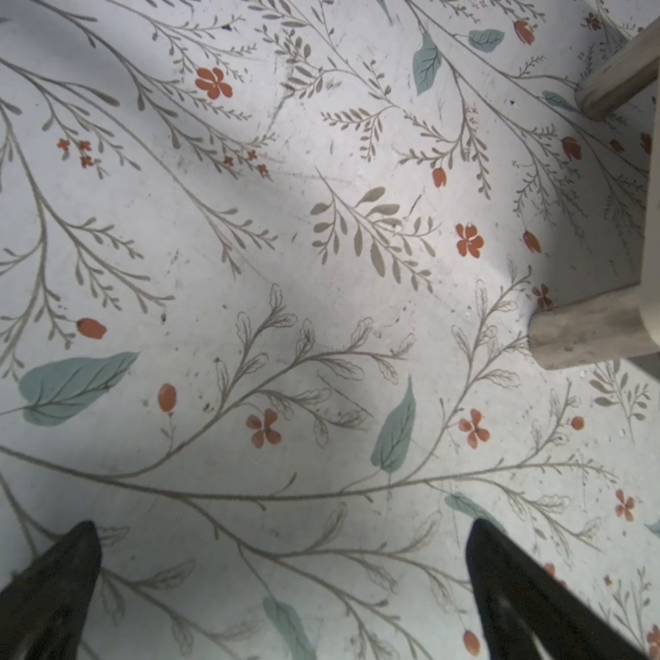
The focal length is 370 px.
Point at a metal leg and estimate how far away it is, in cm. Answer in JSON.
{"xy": [628, 72], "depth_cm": 20.1}
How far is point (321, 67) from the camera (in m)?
0.168
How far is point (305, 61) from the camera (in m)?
0.166
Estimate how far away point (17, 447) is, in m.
0.104
